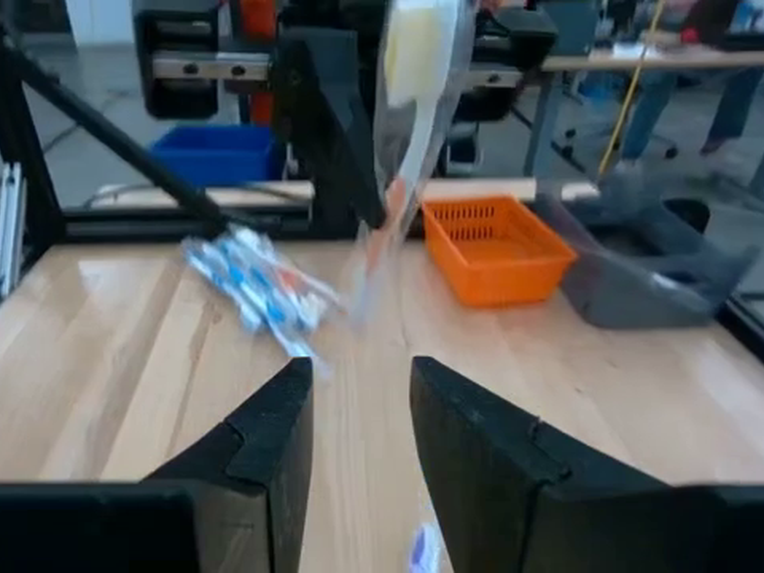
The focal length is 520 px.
* **the grey bin at 651,279 approach depth from the fingertips (centimeters):** 32.9
* **the grey bin at 651,279 L-R distance from jaws (centimeters; positive means right):** 29.1
* **distance, fingertips to the orange basket at 514,268 (centimeters):** 41.5
